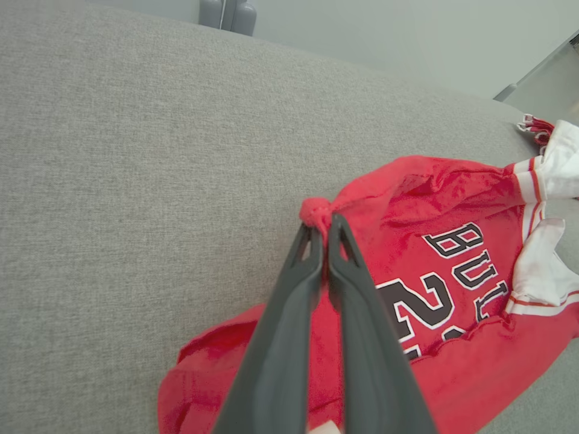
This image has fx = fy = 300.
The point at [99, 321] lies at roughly 16.1 cm from the camera.
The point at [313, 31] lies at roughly 63.9 cm from the camera.
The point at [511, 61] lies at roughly 83.6 cm from the camera.
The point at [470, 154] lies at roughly 34.9 cm from the camera.
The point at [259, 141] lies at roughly 24.4 cm from the camera.
